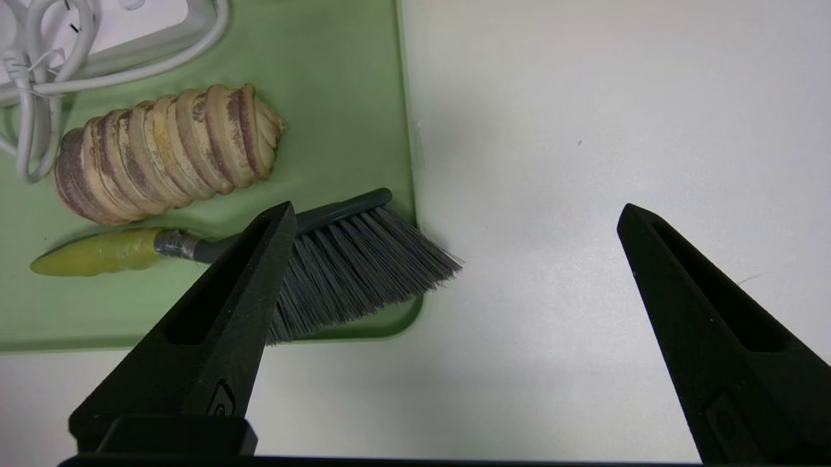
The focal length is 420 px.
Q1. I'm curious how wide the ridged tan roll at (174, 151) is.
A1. roughly 65 mm

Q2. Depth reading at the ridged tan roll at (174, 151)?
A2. roughly 250 mm

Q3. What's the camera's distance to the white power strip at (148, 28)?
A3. roughly 252 mm

